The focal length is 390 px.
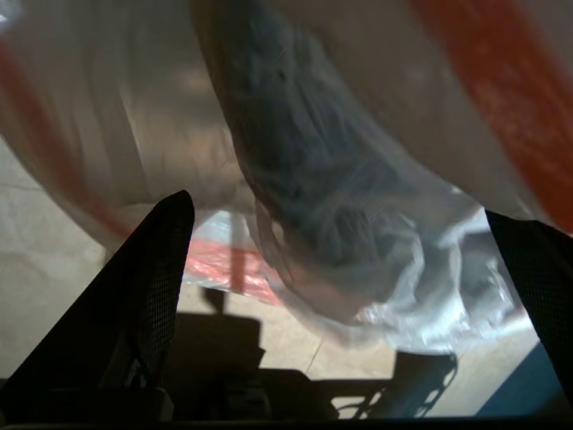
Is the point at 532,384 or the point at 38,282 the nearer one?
the point at 38,282

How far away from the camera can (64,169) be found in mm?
371

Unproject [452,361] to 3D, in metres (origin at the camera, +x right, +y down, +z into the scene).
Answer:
(0.331, 0.293, 0.750)

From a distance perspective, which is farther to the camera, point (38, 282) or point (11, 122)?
point (38, 282)

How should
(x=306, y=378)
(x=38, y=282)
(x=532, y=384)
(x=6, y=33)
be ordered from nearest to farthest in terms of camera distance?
(x=6, y=33)
(x=38, y=282)
(x=306, y=378)
(x=532, y=384)

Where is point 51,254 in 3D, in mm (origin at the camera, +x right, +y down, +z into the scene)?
(-249, 42, 420)

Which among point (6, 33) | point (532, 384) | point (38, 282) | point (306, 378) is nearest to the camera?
point (6, 33)

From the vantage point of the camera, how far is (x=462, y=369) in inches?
30.55

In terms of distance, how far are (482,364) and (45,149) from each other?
847mm

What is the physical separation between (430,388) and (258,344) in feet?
1.335

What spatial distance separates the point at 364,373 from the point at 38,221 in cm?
54.6

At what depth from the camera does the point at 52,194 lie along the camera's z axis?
1.266 ft

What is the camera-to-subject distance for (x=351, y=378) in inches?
26.24

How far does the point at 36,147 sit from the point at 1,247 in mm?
123

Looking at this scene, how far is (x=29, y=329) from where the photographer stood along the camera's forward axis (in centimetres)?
46.1

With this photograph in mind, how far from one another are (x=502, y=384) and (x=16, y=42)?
1.025 meters

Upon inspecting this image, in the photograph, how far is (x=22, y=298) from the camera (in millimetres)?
438

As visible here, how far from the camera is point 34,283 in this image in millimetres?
432

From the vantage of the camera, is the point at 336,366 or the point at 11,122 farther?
the point at 336,366

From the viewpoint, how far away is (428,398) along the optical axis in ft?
2.513

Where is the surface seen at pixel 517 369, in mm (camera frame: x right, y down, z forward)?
(517, 346, 830)

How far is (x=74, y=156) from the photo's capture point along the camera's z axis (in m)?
0.363
